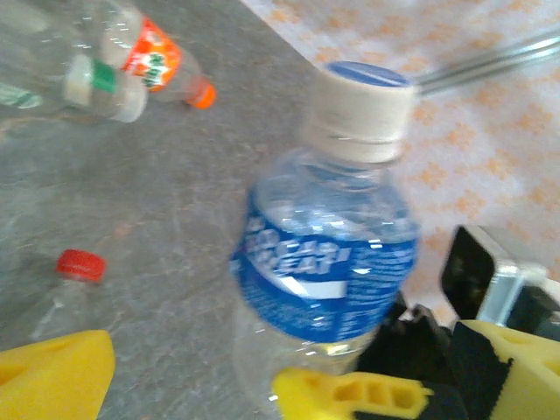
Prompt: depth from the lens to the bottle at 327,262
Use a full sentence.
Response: The camera sees the bottle at 327,262 at a depth of 4.2 inches.

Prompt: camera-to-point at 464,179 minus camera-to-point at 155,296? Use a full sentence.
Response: Depth-wise, the point at 464,179 exceeds the point at 155,296 by 14.3 inches.

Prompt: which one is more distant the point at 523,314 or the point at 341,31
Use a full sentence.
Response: Between the point at 523,314 and the point at 341,31, the greater distance from the camera belongs to the point at 341,31.

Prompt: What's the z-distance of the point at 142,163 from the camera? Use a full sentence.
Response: From the viewpoint of this photo, the point at 142,163 is 13.0 inches away.

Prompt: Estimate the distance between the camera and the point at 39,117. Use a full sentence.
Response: Measured from the camera, the point at 39,117 is 10.3 inches away.

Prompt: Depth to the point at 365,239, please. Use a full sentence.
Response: In camera coordinates, the point at 365,239 has a depth of 4.1 inches.

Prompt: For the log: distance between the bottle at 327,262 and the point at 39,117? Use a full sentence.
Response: The estimated distance from the point at 39,117 to the bottle at 327,262 is 10.4 inches.

